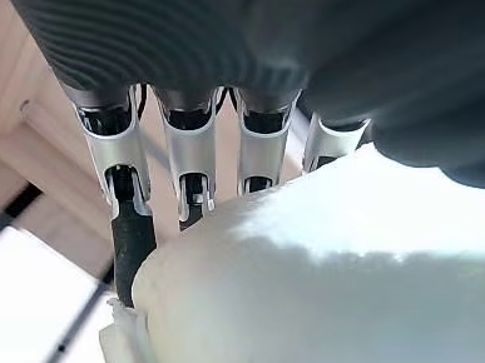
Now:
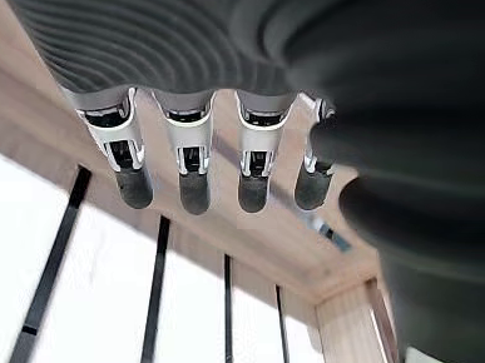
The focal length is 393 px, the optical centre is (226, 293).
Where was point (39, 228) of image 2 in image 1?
[54, 316]
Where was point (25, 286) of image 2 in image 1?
out of view
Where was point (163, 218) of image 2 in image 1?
hidden
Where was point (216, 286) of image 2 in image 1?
out of view
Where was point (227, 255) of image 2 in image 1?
hidden
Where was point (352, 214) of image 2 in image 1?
on the gripper
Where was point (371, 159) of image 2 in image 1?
on the gripper
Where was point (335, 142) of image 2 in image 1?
on the gripper
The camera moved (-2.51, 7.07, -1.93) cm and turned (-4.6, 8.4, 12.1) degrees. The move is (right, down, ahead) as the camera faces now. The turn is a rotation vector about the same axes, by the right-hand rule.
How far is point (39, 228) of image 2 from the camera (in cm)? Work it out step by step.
In image 1: (54, 316)
Lens distortion: small
Corrected for the turn = (54, 316) rotated by (4.6, -8.4, -12.1) degrees = (-12, 330)
Shift in y = 330 − 228 = 102 px
Pixels from centre = 330 − 293 = 37 px
Depth = (focal length × move down − pixels from centre × move ahead) ÷ shift = (393 × 7.07 − 37 × (-1.93)) ÷ 102 = (2778.51 − (-71.41)) ÷ 102 = 2849.92 ÷ 102 = 27.9 cm
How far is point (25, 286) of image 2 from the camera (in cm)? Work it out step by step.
In image 1: out of view, so can't triangulate
Depth by eye ≈ 25.6 cm
